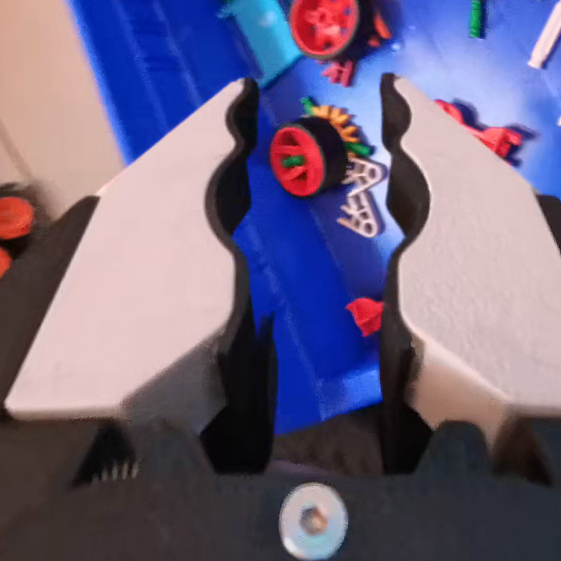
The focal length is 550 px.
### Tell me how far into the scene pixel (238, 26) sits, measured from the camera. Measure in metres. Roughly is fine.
0.32 m.

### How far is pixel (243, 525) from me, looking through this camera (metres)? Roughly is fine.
0.06 m.

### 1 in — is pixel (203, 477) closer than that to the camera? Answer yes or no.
No.

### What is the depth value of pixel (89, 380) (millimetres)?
72 mm.

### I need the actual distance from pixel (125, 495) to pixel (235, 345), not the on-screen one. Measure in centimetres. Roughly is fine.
2 cm.

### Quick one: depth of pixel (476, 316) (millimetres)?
74 mm.

